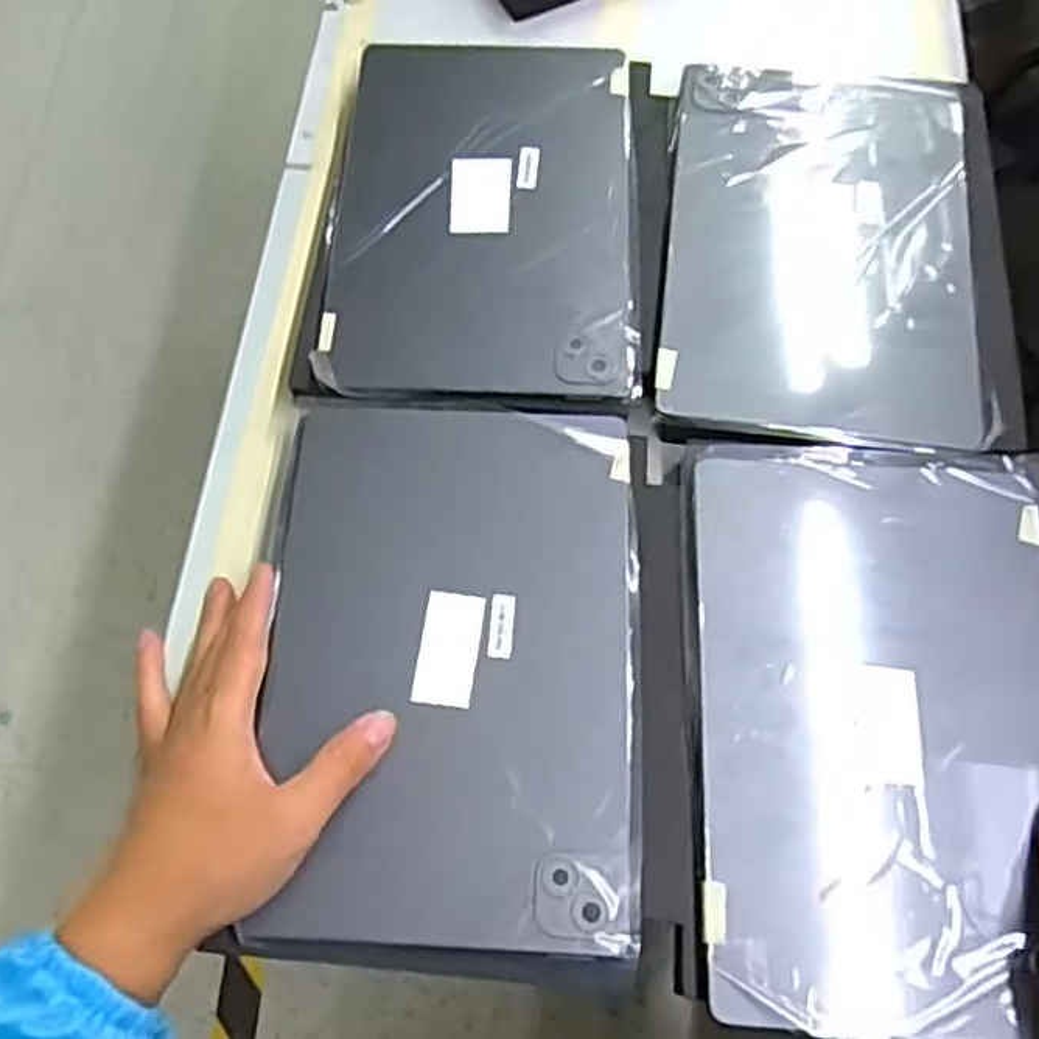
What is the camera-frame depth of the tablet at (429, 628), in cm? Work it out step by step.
Edge pixels: (436, 409), (436, 950)
Actual size across the line of sight ≈ 25.1 cm
Size in the image = 950 - 409 = 541 px
Focal length ≈ 960 px
Distance from the camera = focal length · actual size / size in the image = 960 · 25.1 / 541 = 44.5 cm
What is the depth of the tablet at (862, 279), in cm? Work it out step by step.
Edge pixels: (840, 82), (840, 443)
Actual size across the line of sight ≈ 20.6 cm
Size in the image = 443 - 82 = 361 px
Distance from the camera = focal length · actual size / size in the image = 960 · 20.6 / 361 = 54.8 cm
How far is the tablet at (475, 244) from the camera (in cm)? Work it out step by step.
Edge pixels: (472, 45), (475, 396)
Actual size across the line of sight ≈ 20.3 cm
Size in the image = √((475 - 472)² + (396 - 45)²) = 351 px
Distance from the camera = focal length · actual size / size in the image = 960 · 20.3 / 351 = 55.5 cm
